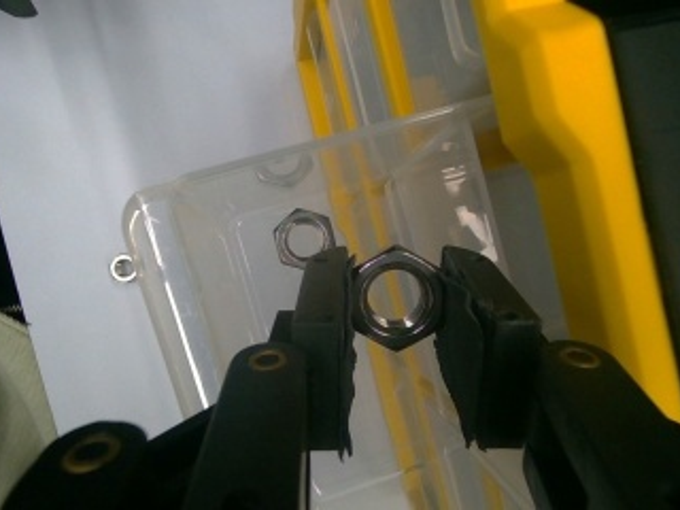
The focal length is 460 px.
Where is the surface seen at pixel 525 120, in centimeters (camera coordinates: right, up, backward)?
(3.7, 2.7, -9.0)

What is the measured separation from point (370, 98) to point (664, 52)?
0.126m

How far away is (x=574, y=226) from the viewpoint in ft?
0.298

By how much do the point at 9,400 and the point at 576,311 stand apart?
0.465 meters

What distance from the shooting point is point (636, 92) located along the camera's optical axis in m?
0.086

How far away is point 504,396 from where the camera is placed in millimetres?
77

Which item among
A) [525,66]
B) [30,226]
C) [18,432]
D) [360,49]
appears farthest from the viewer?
[18,432]

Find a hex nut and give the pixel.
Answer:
(394,296)

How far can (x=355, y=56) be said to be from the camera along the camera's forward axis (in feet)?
0.661

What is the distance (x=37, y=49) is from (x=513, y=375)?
432 mm

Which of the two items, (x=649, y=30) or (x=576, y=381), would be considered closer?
(x=576, y=381)

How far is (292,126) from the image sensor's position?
392 mm

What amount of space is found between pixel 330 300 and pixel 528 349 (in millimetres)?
35

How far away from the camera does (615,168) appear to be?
0.281 ft

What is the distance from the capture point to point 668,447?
0.052 meters

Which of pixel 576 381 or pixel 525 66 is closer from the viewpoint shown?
pixel 576 381

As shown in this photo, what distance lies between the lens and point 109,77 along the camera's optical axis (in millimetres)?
373

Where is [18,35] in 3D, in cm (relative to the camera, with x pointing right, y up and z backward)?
(-24.9, 17.1, -36.4)
